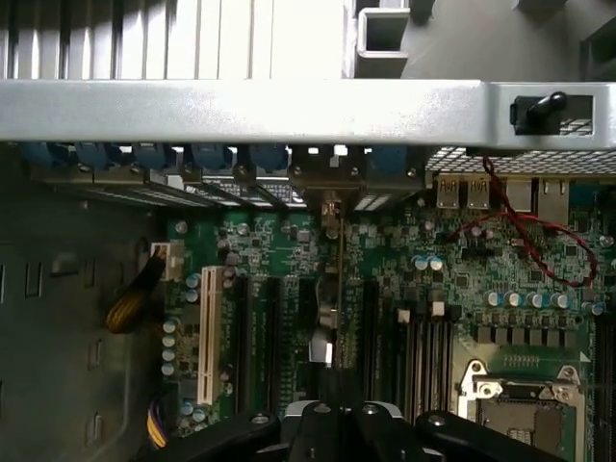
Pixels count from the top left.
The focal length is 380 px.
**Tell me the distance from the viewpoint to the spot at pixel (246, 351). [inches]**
9.7 inches or so.

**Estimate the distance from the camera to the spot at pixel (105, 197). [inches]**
7.2 inches, roughly.

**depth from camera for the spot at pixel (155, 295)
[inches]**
It's about 9.7 inches away.

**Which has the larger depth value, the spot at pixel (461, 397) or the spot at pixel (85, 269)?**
The spot at pixel (461, 397), I'd say.

